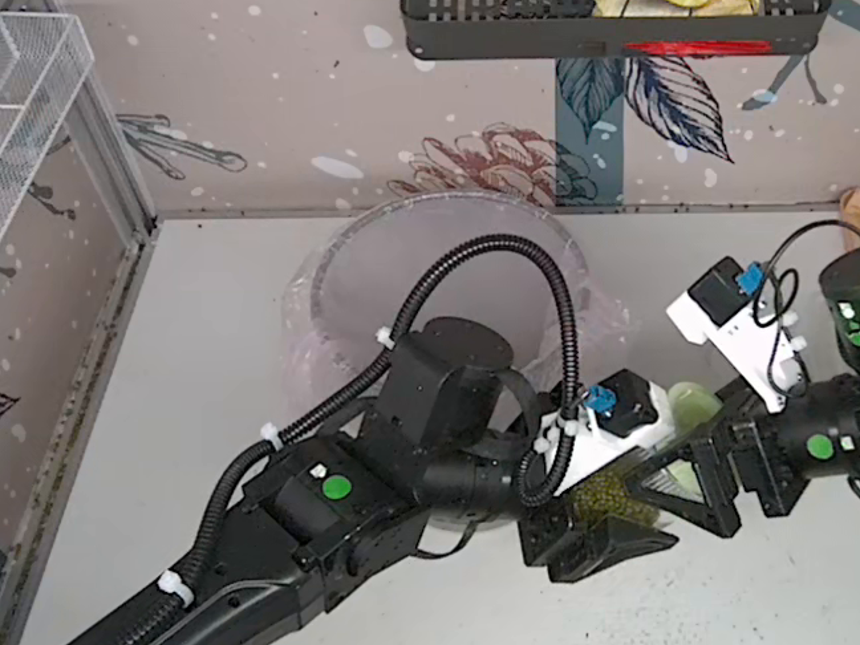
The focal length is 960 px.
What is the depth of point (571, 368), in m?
0.579
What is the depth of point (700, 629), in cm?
89.2
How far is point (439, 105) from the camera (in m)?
1.174
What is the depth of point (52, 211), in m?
1.107
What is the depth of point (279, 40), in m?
1.110
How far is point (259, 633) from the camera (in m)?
0.490
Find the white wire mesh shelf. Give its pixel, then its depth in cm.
(4, 92), 92.9 cm
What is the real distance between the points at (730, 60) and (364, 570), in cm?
81.5
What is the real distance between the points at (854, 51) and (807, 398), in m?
0.680
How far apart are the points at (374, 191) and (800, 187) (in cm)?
55.7
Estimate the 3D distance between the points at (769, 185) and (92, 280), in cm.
86.9
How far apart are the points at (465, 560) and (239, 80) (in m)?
0.721
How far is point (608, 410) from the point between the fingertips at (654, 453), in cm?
8.9
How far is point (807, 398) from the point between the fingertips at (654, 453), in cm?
12.3
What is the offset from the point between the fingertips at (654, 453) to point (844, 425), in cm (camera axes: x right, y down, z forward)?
9.7, -3.3, -10.2
